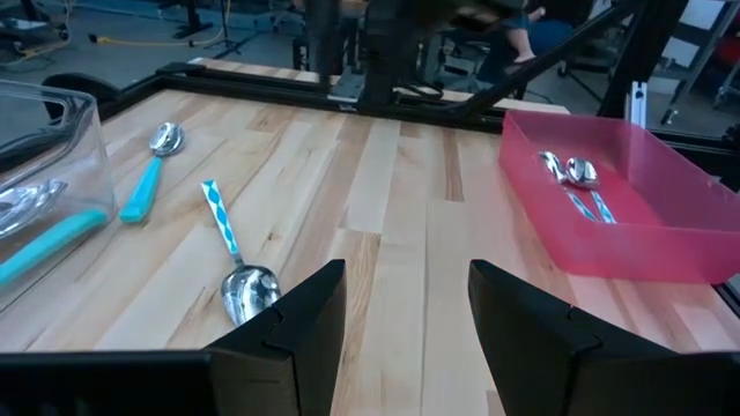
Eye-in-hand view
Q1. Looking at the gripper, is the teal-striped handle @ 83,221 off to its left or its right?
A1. Left, as far as I can tell.

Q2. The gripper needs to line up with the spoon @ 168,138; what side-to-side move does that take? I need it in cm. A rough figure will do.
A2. Maybe 26 cm to the left.

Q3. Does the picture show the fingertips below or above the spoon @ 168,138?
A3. The fingertips appear below the spoon @ 168,138 in the picture.

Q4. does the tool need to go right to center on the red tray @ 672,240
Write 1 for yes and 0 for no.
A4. 1

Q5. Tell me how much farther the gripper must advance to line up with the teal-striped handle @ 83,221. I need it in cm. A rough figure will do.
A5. 20 cm from the fingertips.

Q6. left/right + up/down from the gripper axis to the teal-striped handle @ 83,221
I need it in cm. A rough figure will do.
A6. Move the gripper 26 cm to the left and 6 cm down.

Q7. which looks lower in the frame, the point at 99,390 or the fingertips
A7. In the frame, the point at 99,390 appears lower than the fingertips.

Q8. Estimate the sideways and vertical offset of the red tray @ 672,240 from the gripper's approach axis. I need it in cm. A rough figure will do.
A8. The in-plane displacement from the gripper axis to the red tray @ 672,240 amounts to 25 cm to the right and 8 cm down.

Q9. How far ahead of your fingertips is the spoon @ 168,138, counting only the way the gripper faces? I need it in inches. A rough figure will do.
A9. Still 14 in.

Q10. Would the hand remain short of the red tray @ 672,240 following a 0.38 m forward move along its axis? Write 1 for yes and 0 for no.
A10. 0

